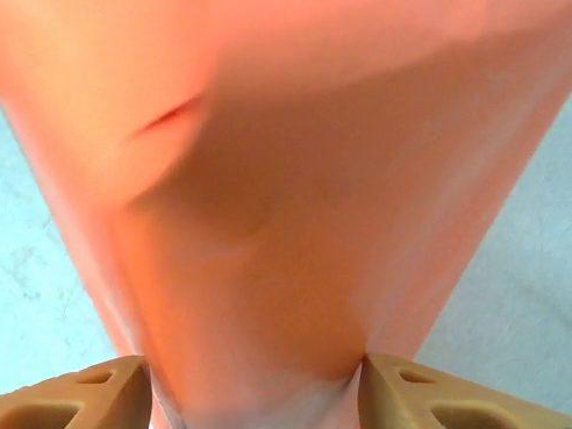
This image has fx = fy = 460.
<question>How far from pixel x=126, y=428 is pixel x=38, y=224? [cm] Round it. Digits only.</question>
<answer>21</answer>
<question>Report the depth value at pixel x=73, y=369. [cm] Round it. Digits only.</question>
<answer>21</answer>
<question>How far back from the lens is pixel x=271, y=380? [cm] Round it. Digits only.</question>
<answer>8</answer>
<question>pixel x=550, y=148 vs pixel x=393, y=362, which is further away</question>
<answer>pixel x=550, y=148</answer>
<question>Figure out whether pixel x=38, y=224 or pixel x=126, y=428 is nearer the camera.</question>
<answer>pixel x=126, y=428</answer>
<question>I need to know if pixel x=384, y=384 is closer than 20 cm to the camera.</question>
<answer>Yes.</answer>
<question>How far apart, point to point, are pixel x=73, y=369 and pixel x=271, y=380? [cm] Round it. Digits only.</question>
<answer>17</answer>
